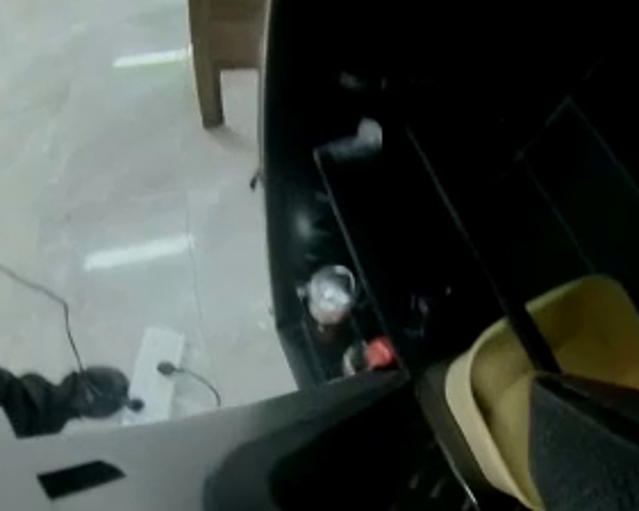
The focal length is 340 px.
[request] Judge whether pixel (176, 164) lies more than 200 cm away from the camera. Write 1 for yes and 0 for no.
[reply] 0
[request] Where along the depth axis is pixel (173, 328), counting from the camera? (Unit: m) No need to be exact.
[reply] 0.84 m.
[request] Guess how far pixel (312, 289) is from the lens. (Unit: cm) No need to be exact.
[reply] 49 cm.
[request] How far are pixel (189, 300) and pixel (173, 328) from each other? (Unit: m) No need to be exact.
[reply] 0.07 m.
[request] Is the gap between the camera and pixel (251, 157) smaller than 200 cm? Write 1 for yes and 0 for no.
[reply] 1
